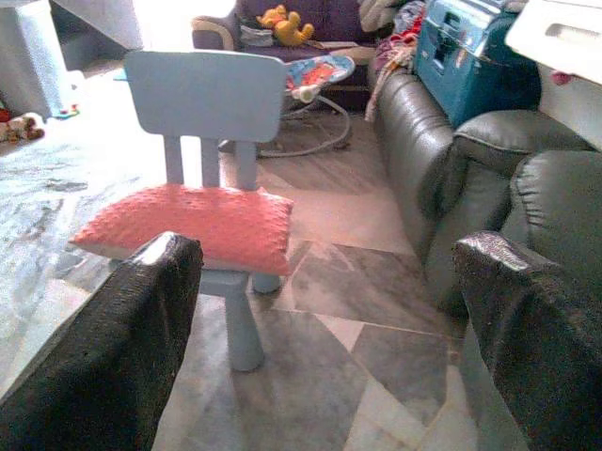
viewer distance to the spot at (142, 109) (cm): 86.9
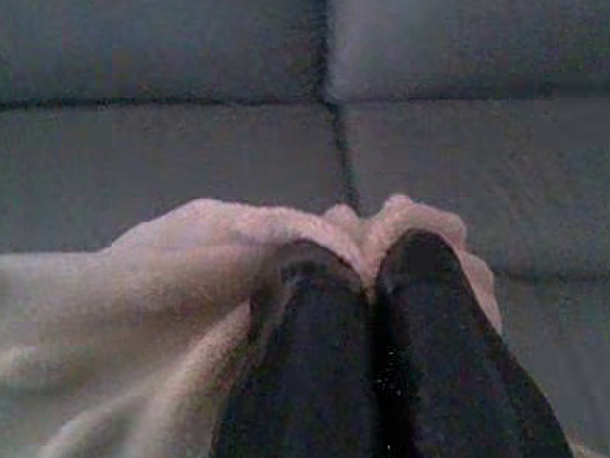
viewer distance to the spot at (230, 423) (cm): 6.4
